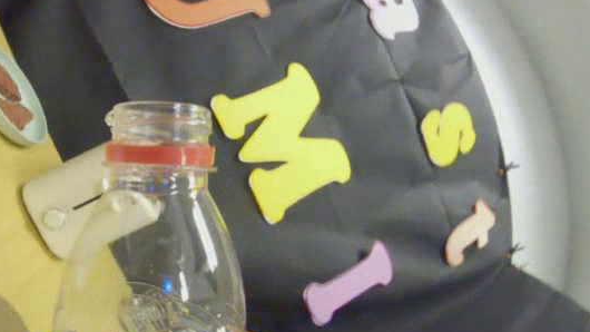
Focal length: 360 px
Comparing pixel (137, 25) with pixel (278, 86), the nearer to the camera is pixel (137, 25).
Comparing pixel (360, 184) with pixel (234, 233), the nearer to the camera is pixel (234, 233).
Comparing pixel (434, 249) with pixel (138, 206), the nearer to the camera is pixel (138, 206).
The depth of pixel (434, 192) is 1114 mm.
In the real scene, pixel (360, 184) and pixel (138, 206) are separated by 910 mm, point to point.
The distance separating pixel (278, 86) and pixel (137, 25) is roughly 360 mm.
